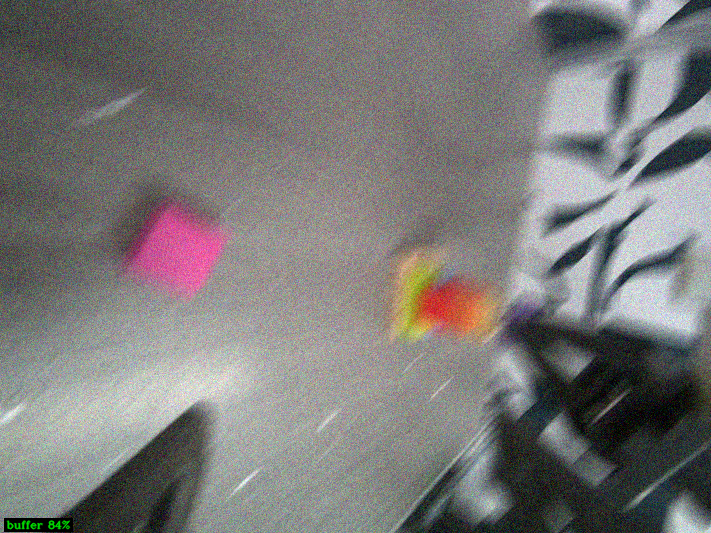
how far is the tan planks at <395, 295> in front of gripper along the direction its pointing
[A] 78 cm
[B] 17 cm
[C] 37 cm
B

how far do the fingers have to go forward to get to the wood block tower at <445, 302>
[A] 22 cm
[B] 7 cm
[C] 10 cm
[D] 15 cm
D

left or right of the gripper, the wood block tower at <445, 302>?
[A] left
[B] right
B

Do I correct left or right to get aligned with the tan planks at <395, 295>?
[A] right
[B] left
A

